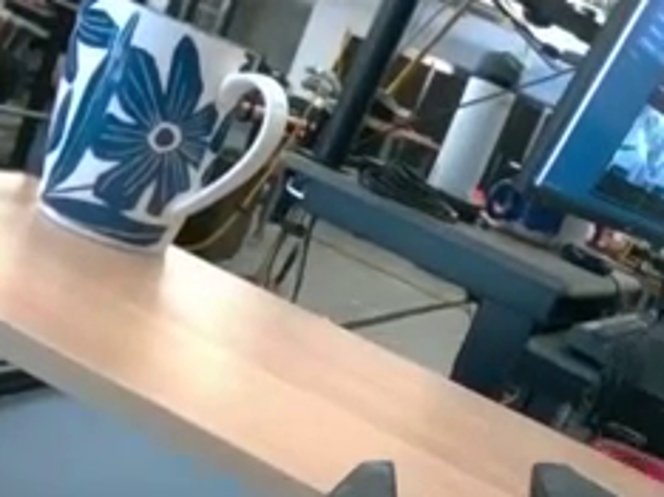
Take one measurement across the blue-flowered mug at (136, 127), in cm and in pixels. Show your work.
True span ≈ 9.8 cm
Endpoints: (58, 98), (257, 172)
Apparent span = sqrt((257 - 58)^2 + (172 - 98)^2) = 212 px
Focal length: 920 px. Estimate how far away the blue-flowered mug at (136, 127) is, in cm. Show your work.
Depth = focal length * true span / apparent span = 920 * 9.8 / 212 = 42.5 cm
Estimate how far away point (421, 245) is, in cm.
112.1
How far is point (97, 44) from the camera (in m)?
0.41
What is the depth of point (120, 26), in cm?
41.0
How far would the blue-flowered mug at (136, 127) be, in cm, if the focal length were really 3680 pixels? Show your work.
Depth = focal length * true span / apparent span = 3680 * 9.8 / 212 = 170.1 cm
